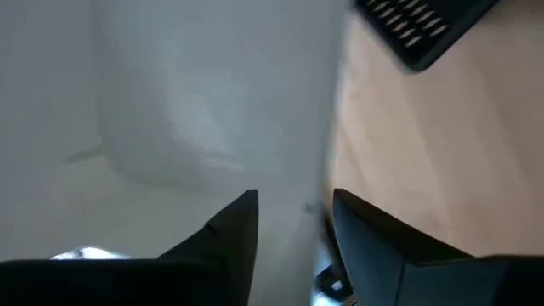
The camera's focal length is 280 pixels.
Can you tell me which is farther away, the surface at (511, 135) or the surface at (442, 121)?

Farther: the surface at (442, 121)

Can you tell how far the surface at (403, 110) is from the camera? [cm] Roughly is fine.

Around 24 centimetres.

How far away does the surface at (496, 85) sit from the point where this was shot? [cm] Roughly is fine.

Around 18 centimetres.

Quick one: depth of the surface at (495, 94)? [cm] Roughly is fine.

Roughly 18 centimetres.

Report the depth difference of the surface at (381, 178) with respect to the surface at (461, 39). [cm] Roughly is fine.

It's 11 centimetres deeper.

